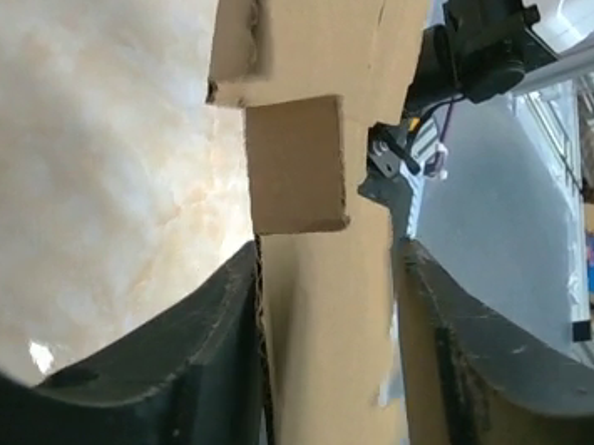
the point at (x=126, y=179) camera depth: 32.5 centimetres
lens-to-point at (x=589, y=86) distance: 134.6 centimetres
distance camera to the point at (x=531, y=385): 7.1 centimetres
